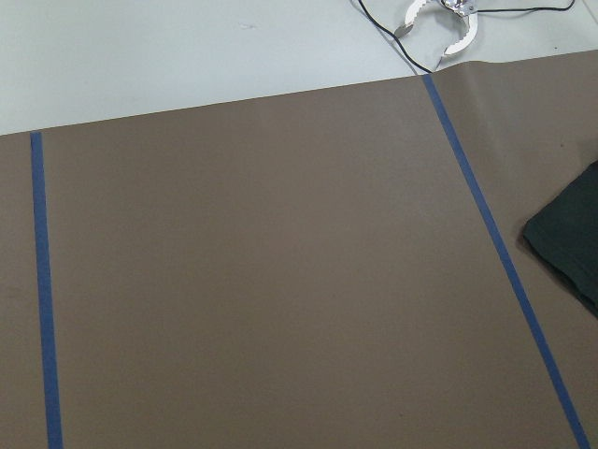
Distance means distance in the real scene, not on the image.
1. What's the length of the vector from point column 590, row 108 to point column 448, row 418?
about 0.383 m
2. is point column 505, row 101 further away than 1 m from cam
no
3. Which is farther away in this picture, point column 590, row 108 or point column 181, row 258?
point column 590, row 108
